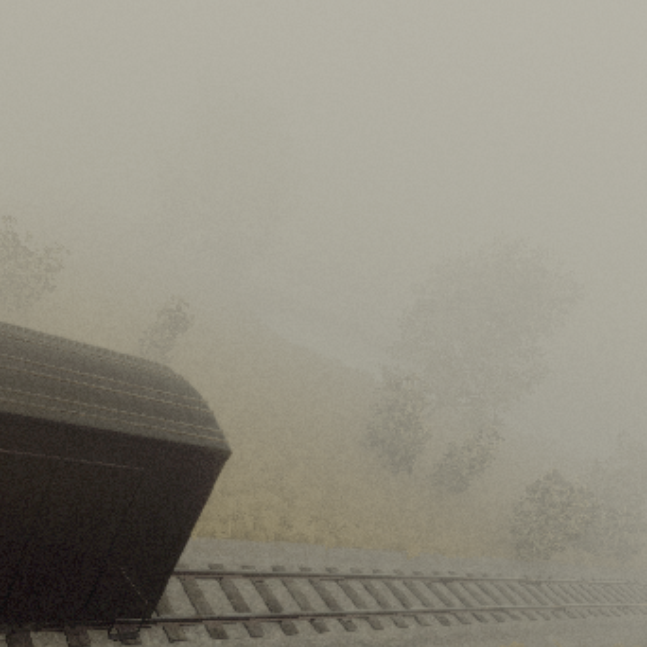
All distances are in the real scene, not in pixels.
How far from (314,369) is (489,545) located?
69.4 ft

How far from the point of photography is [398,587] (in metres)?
18.2

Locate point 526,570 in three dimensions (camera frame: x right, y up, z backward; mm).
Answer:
(8996, -10985, -25624)

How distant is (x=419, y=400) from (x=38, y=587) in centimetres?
2689

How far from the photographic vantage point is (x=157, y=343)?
28739 mm

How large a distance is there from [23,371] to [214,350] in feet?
89.8

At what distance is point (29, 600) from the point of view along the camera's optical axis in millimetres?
8716

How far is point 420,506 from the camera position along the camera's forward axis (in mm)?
27702

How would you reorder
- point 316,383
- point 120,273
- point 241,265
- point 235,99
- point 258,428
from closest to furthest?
1. point 258,428
2. point 316,383
3. point 120,273
4. point 235,99
5. point 241,265

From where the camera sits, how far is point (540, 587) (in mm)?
23817

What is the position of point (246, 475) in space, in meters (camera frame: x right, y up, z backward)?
(-2.81, -5.64, -21.39)

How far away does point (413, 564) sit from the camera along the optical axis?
20722 mm

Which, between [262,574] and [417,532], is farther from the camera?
[417,532]

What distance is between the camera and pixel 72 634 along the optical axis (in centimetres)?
1034

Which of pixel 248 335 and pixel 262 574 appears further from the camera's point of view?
pixel 248 335

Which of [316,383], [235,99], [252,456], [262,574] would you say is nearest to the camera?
[262,574]
